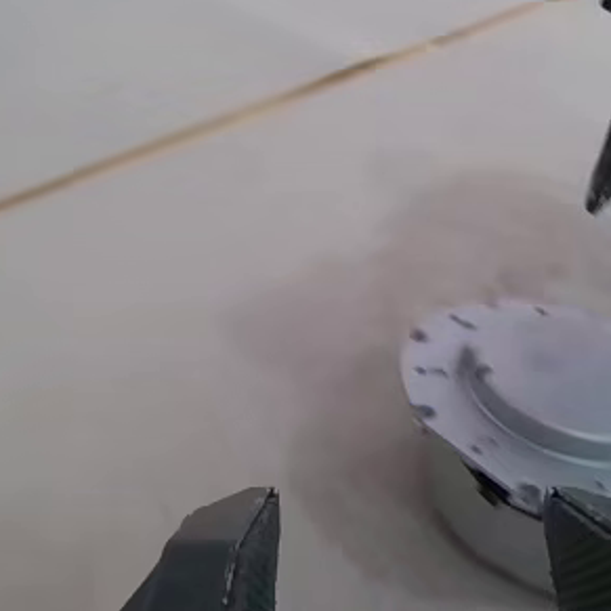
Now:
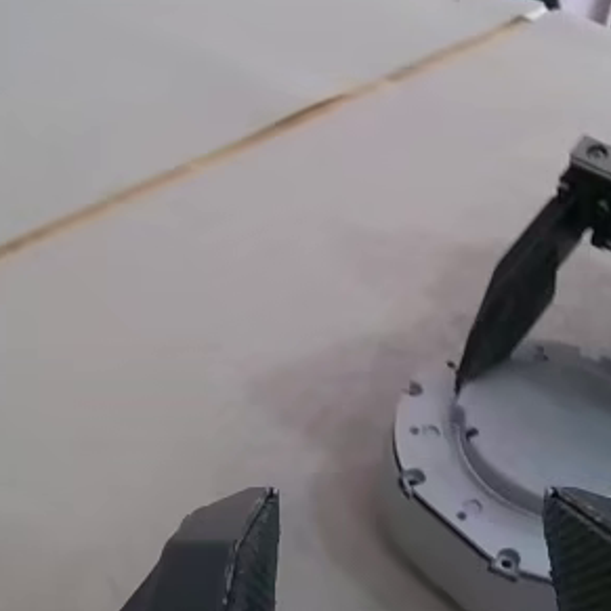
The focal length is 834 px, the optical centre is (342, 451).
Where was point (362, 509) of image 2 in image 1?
[382, 453]
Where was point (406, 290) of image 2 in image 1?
[437, 245]
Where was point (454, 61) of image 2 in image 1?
[495, 30]
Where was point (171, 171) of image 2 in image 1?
[203, 121]
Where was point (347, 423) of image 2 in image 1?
[371, 369]
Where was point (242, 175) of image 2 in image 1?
[275, 128]
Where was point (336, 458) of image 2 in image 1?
[358, 403]
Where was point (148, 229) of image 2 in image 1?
[177, 175]
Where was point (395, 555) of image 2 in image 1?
[414, 500]
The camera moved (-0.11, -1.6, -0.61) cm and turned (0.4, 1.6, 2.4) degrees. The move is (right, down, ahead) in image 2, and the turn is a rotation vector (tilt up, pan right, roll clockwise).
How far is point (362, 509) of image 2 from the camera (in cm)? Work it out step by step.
In image 1: (382, 453)
Lens distortion: small
Without the rotation = (382, 453) rotated by (-0.4, -1.6, -2.4) degrees = (359, 458)
Parallax in y = 458 - 509 = -51 px
Pixels from centre = 458 - 451 = 7 px
Depth = (focal length · move down - pixels from centre · move ahead) / parallax = (834 · (-1.6) - 7 · (-0.61)) / (-51) = (-1334.4 - (-4.27)) / (-51) = -1330.13 / (-51) = 26.1 cm
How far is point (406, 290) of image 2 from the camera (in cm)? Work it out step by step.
In image 1: (437, 245)
Lens distortion: small
Without the rotation = (437, 245) rotated by (-0.4, -1.6, -2.4) degrees = (405, 248)
Parallax in y = 248 - 290 = -42 px
Pixels from centre = 248 - 451 = -203 px
Depth = (focal length · move down - pixels from centre · move ahead) / parallax = (834 · (-1.6) - (-203) · (-0.61)) / (-42) = (-1334.4 - 123.83) / (-42) = -1458.23 / (-42) = 34.7 cm
